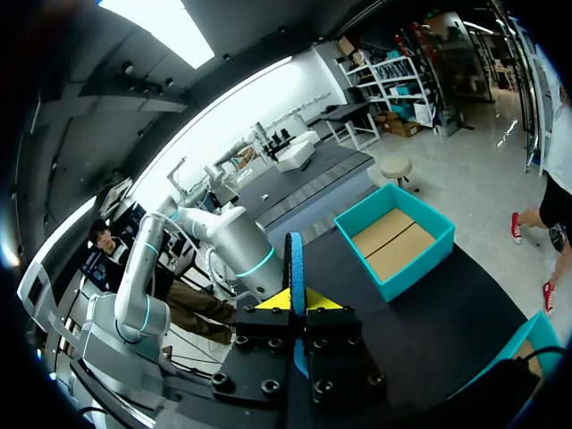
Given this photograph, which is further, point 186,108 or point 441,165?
point 186,108

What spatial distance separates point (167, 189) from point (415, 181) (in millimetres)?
5668

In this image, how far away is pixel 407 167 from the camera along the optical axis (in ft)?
4.840

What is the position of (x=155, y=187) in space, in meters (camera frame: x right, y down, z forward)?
(-4.122, -0.935, 4.153)

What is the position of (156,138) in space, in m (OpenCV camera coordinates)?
(-3.733, -2.110, 3.493)

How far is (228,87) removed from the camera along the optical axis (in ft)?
11.243

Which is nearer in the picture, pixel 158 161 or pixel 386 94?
pixel 386 94

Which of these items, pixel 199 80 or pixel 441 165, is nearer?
pixel 441 165

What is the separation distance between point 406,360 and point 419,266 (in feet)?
0.934

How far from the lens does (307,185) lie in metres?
1.488

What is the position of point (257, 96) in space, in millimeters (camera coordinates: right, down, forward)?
(-1029, -2990, 3780)

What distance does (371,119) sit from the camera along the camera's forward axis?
3.068 meters

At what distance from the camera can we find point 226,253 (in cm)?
33.2

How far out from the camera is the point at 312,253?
89.3 cm

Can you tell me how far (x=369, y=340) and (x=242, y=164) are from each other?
4.426m

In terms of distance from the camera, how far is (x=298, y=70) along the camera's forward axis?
358.8cm

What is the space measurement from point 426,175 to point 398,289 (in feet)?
6.764

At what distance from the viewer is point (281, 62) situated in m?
3.327

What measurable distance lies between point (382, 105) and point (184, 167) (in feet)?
17.596

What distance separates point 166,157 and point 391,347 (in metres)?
5.561

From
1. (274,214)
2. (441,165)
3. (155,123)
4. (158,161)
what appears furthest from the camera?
(158,161)

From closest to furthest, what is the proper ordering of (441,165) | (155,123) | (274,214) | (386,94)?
(274,214) → (441,165) → (386,94) → (155,123)

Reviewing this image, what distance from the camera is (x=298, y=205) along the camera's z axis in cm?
133.4
